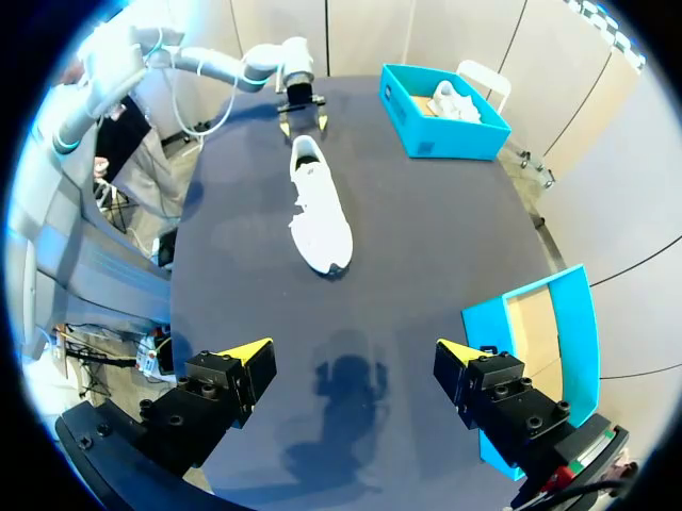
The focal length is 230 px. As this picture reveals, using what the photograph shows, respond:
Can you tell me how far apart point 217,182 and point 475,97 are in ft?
2.799

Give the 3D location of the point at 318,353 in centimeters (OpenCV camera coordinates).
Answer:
(-6.9, 16.8, 38.0)

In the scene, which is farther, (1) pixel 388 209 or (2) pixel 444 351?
(1) pixel 388 209

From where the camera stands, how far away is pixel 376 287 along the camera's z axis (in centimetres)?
42.6

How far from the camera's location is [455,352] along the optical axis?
9.6 cm

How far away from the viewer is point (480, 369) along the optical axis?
7.1cm

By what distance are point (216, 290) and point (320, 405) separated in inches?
12.34

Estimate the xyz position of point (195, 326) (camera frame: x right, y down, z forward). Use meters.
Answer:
(-0.346, 0.140, 0.380)

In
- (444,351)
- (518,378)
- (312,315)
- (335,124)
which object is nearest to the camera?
(518,378)

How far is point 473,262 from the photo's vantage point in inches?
17.77

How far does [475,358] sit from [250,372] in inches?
3.91

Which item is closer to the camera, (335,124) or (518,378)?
(518,378)

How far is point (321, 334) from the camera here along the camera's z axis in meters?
0.393

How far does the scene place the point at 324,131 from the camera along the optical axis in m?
0.577

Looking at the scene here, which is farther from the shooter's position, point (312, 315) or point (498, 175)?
point (498, 175)

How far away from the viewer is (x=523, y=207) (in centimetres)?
52.0

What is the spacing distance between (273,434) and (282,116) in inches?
29.68

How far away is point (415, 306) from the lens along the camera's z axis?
0.416 m

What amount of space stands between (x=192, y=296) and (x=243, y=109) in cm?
71.5

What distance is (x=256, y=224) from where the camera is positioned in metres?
0.465

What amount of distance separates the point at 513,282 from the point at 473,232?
157mm

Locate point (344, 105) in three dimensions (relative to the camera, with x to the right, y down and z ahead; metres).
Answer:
(-0.038, -0.532, 0.631)

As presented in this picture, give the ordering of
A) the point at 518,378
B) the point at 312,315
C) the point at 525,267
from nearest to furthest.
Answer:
the point at 518,378 < the point at 312,315 < the point at 525,267
